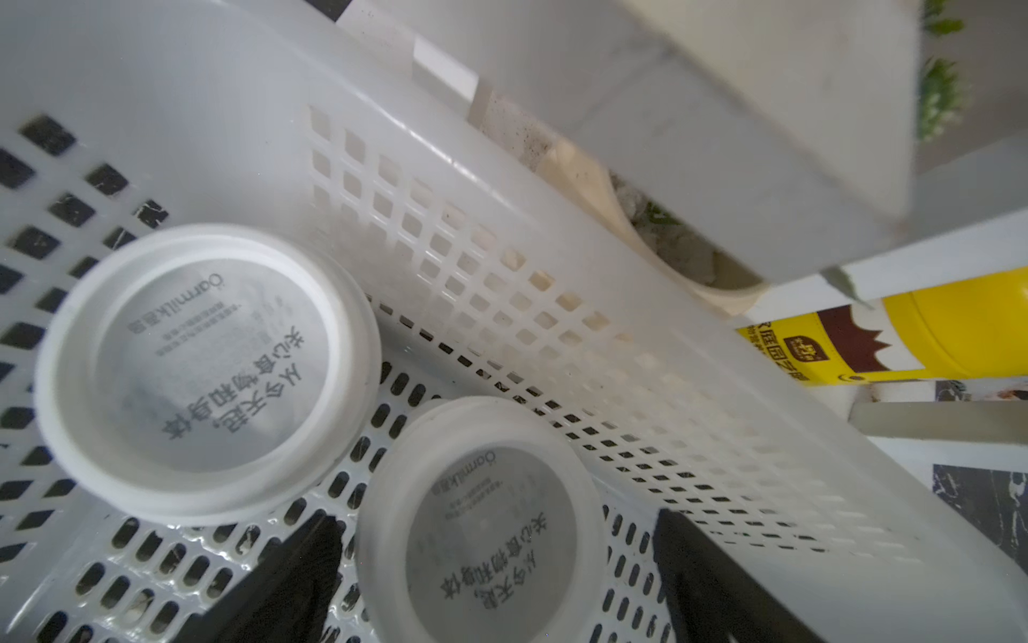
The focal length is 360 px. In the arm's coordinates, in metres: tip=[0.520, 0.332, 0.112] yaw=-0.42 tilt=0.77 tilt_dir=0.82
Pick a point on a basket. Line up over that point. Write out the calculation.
Basket: at (180, 112)
Where the gripper would land: (492, 523)
Error right in the picture ≈ -0.096 m
Error up in the picture ≈ 0.106 m
Picture right, in the arm's axes = (cos(yaw), sin(yaw)) = (cos(-0.42), sin(-0.42)) = (0.913, -0.408)
Picture up, in the arm's axes = (-sin(yaw), cos(yaw)) = (0.408, 0.913)
Move = error right × picture right + error up × picture up = -0.096 × (0.913, -0.408) + 0.106 × (0.408, 0.913) = (-0.044, 0.136) m
New position = tip + move = (0.520, 0.332) + (-0.044, 0.136) = (0.476, 0.468) m
Distance to move = √((-0.044)² + 0.136²) = 0.143 m
Lined up already (within 0.02 m)? 0.143 ≥ 0.02, so no
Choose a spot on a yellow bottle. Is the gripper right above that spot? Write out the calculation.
Yellow bottle: at (851, 344)
Where the gripper would land: (492, 523)
Error right in the picture ≈ 0.164 m
Error up in the picture ≈ 0.059 m
Picture right, in the arm's axes = (cos(yaw), sin(yaw)) = (cos(-0.42), sin(-0.42)) = (0.913, -0.408)
Picture up, in the arm's axes = (-sin(yaw), cos(yaw)) = (0.408, 0.913)
Move = error right × picture right + error up × picture up = 0.164 × (0.913, -0.408) + 0.059 × (0.408, 0.913) = (0.174, -0.013) m
New position = tip + move = (0.520, 0.332) + (0.174, -0.013) = (0.694, 0.319) m
Distance to move = √(0.174² + (-0.013)²) = 0.174 m
Lined up (within 0.02 m)? 0.174 ≥ 0.02, so no
